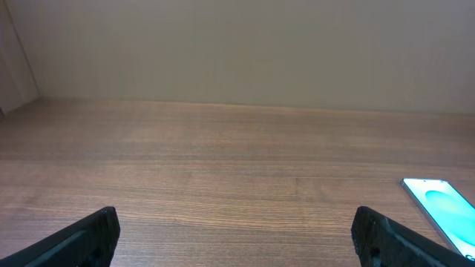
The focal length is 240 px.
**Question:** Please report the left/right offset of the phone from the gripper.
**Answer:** 0.281 m to the right.

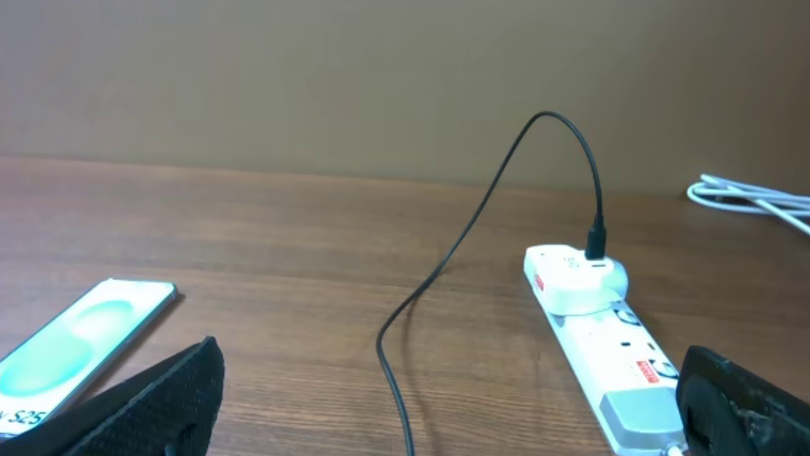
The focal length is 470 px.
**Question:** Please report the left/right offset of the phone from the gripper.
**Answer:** 0.263 m to the left.

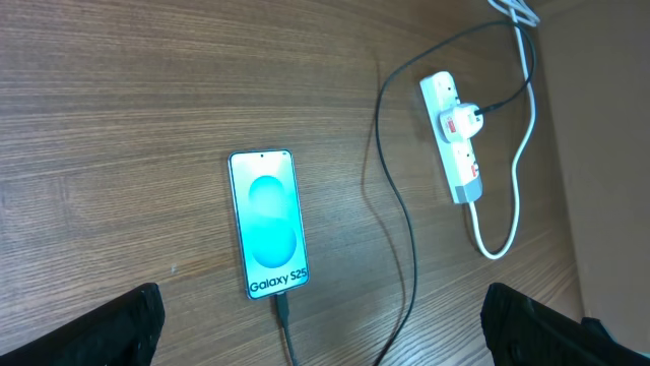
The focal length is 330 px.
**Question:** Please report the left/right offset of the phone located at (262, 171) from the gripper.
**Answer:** 0.064 m to the left.

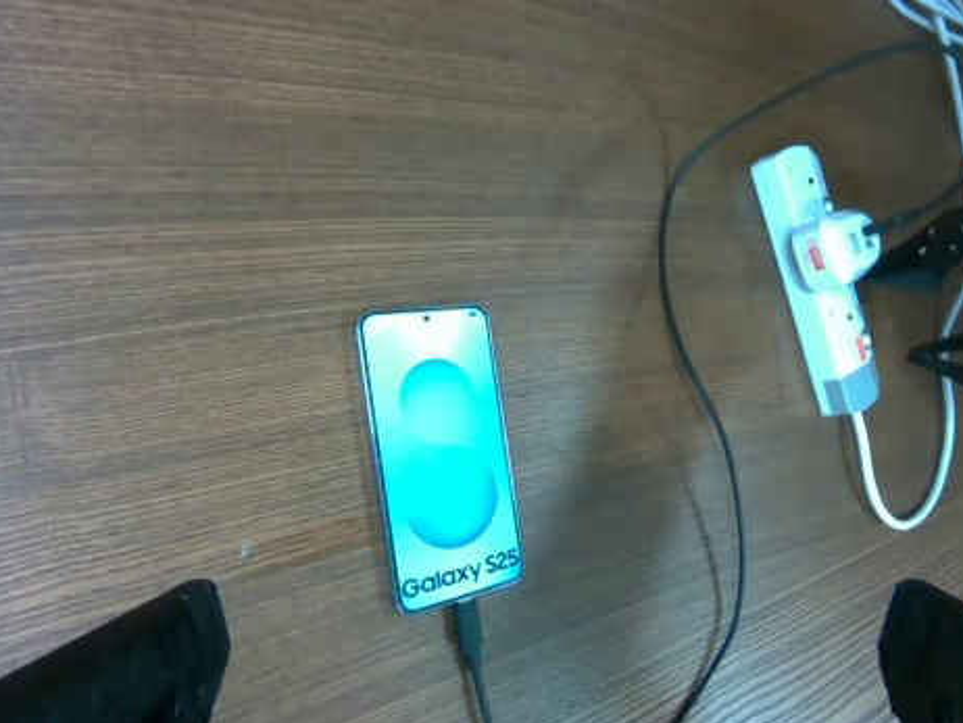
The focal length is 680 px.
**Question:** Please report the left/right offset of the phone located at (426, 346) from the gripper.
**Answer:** 0.066 m to the left.

